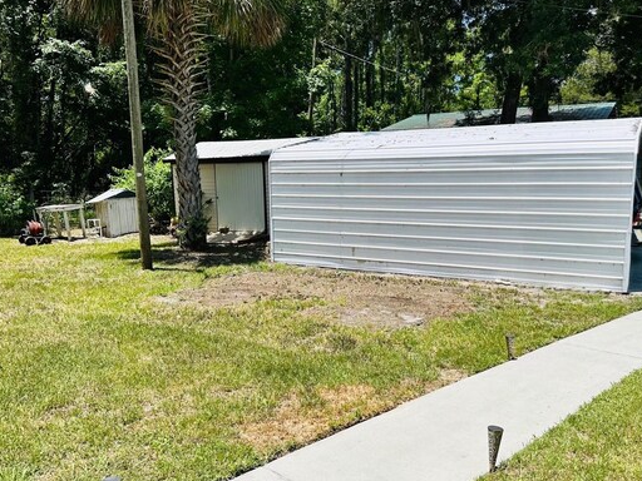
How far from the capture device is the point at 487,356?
5.22 metres

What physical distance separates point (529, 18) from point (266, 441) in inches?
546

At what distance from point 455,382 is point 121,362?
3.12 m

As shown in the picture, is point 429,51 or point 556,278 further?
point 429,51

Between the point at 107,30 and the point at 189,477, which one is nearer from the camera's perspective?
the point at 189,477

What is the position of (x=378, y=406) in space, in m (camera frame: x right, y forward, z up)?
(0.45, 4.13, -1.30)

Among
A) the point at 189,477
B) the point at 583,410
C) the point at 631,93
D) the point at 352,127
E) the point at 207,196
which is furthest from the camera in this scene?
the point at 352,127

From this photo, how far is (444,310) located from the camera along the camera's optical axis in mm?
7020

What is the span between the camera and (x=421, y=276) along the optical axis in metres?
9.31

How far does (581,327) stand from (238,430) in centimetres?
435

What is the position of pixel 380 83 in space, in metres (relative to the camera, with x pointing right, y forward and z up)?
(3.48, 31.48, 9.14)

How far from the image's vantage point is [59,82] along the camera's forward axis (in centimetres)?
2051

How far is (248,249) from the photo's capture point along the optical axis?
12.4 meters

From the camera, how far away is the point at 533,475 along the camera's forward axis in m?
3.03

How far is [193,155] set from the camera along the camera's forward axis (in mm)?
11429

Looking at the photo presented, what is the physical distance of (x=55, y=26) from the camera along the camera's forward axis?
20122 millimetres

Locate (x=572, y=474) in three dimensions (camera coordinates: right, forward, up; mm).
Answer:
(1455, 3014, -1353)

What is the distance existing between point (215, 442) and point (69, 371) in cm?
206

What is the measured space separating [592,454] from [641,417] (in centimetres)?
72

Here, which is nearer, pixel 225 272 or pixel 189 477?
pixel 189 477

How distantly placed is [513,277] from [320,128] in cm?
1830

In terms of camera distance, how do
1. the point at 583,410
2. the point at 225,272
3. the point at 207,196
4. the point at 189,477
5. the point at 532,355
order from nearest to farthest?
the point at 189,477 → the point at 583,410 → the point at 532,355 → the point at 225,272 → the point at 207,196

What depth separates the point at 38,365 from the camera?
199 inches
